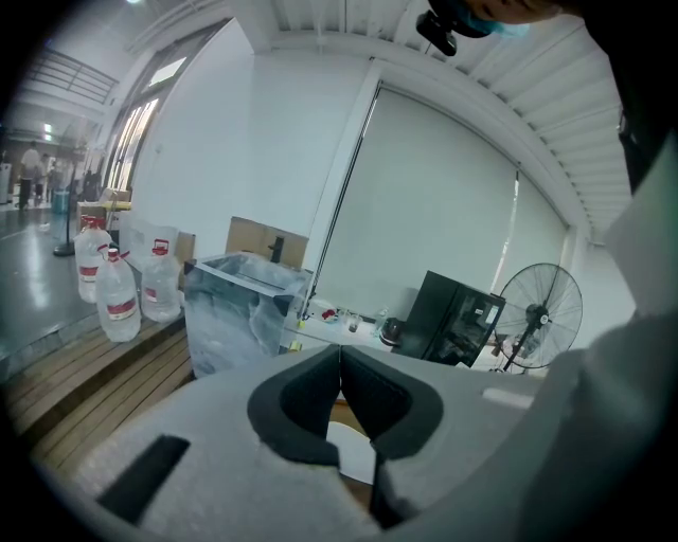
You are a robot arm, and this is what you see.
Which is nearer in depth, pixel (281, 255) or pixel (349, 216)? pixel (281, 255)
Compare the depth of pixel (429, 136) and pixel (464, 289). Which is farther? pixel (429, 136)
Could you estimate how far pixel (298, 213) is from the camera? around 101.7 cm
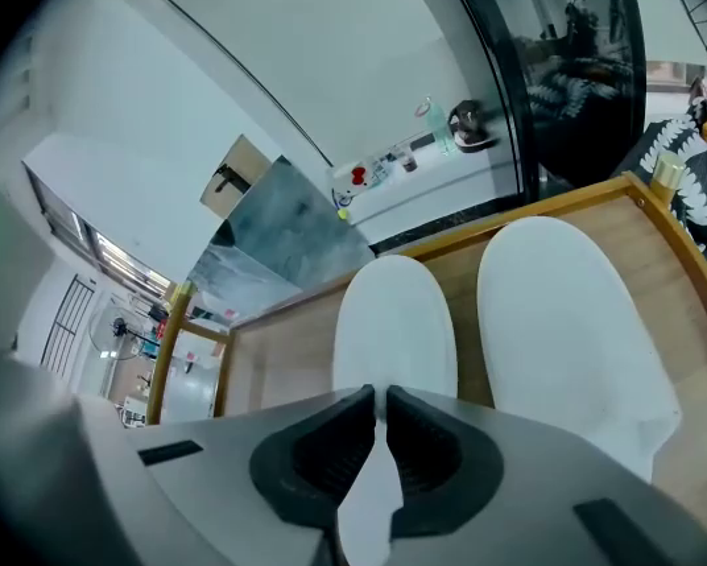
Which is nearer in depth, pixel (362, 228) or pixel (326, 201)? pixel (326, 201)
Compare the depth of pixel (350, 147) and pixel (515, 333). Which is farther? pixel (350, 147)
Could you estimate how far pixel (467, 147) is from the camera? around 67.1 cm
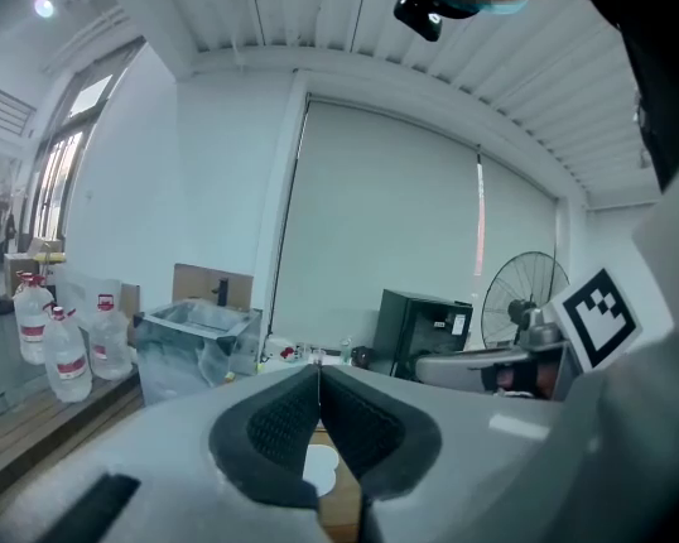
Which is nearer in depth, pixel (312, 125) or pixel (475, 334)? pixel (312, 125)
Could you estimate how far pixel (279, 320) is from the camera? around 139.9 cm
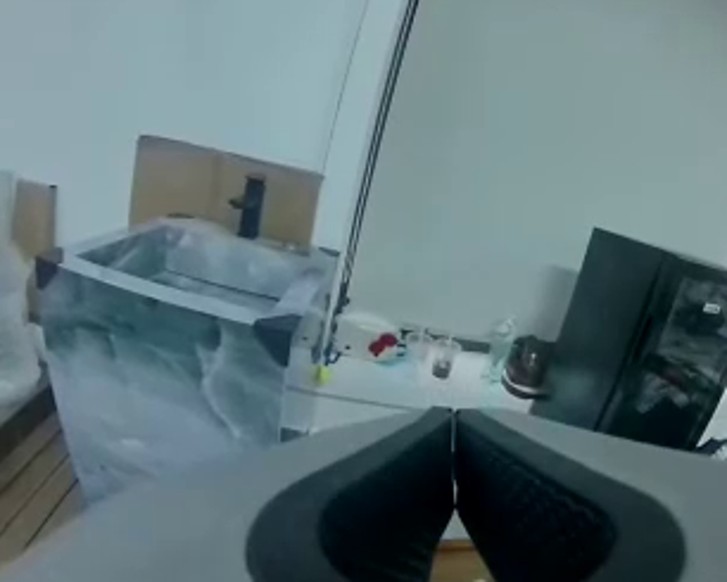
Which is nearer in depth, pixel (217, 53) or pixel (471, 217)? pixel (217, 53)
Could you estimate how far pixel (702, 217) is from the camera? around 111.2 cm
